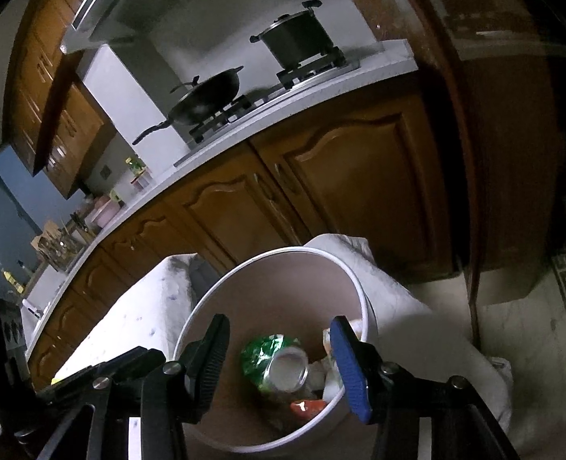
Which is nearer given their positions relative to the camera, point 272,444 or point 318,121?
point 272,444

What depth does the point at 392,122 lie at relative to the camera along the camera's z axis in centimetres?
51.2

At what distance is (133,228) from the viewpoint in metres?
1.10

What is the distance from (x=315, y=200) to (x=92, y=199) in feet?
7.09

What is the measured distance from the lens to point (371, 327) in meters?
0.15

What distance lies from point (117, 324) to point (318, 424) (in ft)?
1.62

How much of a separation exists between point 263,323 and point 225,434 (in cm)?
15.8

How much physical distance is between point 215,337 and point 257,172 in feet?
2.15

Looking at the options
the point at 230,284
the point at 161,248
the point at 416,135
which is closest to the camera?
the point at 230,284

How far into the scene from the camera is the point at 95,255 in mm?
1331

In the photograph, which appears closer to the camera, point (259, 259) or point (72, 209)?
point (259, 259)

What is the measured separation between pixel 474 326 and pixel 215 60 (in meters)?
1.54

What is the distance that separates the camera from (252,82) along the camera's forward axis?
3.437 feet

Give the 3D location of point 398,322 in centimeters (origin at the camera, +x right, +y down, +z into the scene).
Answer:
(19.2, 14.7, 35.8)

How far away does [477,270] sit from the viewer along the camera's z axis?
635 mm

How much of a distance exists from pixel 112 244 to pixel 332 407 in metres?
1.60

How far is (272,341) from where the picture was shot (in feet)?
0.95

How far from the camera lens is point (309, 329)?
0.32 meters

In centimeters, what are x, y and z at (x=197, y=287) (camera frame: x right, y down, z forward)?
(-17.6, 11.5, 48.1)

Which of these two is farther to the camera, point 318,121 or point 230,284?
point 318,121

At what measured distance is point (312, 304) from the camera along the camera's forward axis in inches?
11.68

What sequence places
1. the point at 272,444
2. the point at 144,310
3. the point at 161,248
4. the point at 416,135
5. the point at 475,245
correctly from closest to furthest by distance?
the point at 272,444 < the point at 144,310 < the point at 416,135 < the point at 475,245 < the point at 161,248

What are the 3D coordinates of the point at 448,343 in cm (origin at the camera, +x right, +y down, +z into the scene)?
(25.7, 16.5, 29.3)
